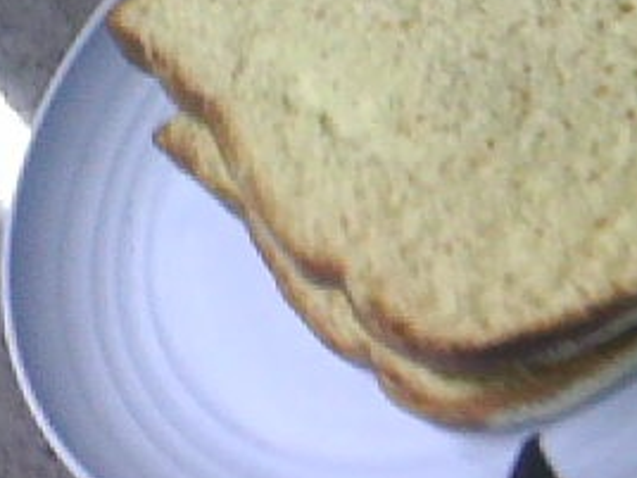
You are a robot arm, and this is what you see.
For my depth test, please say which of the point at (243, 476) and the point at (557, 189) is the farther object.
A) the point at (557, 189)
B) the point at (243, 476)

B) the point at (243, 476)

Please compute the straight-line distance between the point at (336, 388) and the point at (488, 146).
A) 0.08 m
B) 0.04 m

A) 0.08 m

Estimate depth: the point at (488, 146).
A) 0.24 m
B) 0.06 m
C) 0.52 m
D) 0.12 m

A) 0.24 m

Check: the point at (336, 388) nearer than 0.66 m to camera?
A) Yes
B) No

A) Yes

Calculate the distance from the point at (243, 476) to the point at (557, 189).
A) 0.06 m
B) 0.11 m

B) 0.11 m

